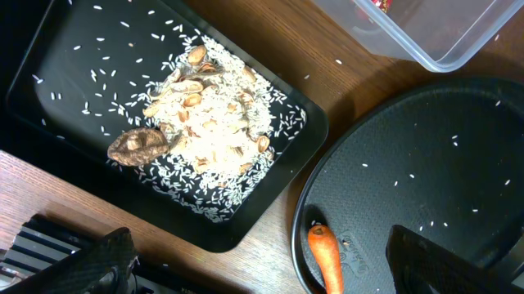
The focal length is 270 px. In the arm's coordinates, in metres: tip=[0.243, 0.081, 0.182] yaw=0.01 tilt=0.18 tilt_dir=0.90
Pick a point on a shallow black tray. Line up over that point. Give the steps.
Shallow black tray: at (71, 158)
Where the gripper would land: (242, 125)
Offset right in the image ≈ -0.166 m
Offset up in the image ≈ -0.029 m
Image right, in the arm's axes = (cos(yaw), sin(yaw)) = (cos(0.01), sin(0.01)) = (1.000, 0.010)
Image up, in the arm's axes = (-sin(yaw), cos(yaw)) = (-0.010, 1.000)
Move = offset right × image right + offset up × image up = -0.166 × (1.000, 0.010) + (-0.029) × (-0.010, 1.000) = (-0.166, -0.031) m
Target = tip + move = (0.243, 0.081) + (-0.166, -0.031) = (0.077, 0.050) m
Length of the move = √((-0.166)² + (-0.031)²) = 0.169 m
Lined up to begin with (within 0.02 m)? 0.169 ≥ 0.02, so no
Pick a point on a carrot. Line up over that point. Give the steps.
Carrot: at (322, 242)
Where the gripper would land: (242, 125)
Offset right in the image ≈ 0.094 m
Offset up in the image ≈ -0.144 m
Image right, in the arm's axes = (cos(yaw), sin(yaw)) = (cos(0.01), sin(0.01)) = (1.000, 0.010)
Image up, in the arm's axes = (-sin(yaw), cos(yaw)) = (-0.010, 1.000)
Move = offset right × image right + offset up × image up = 0.094 × (1.000, 0.010) + (-0.144) × (-0.010, 1.000) = (0.095, -0.143) m
Target = tip + move = (0.243, 0.081) + (0.095, -0.143) = (0.338, -0.062) m
Length of the move = √(0.095² + (-0.143)²) = 0.172 m
Lined up to begin with (within 0.02 m)? 0.172 ≥ 0.02, so no
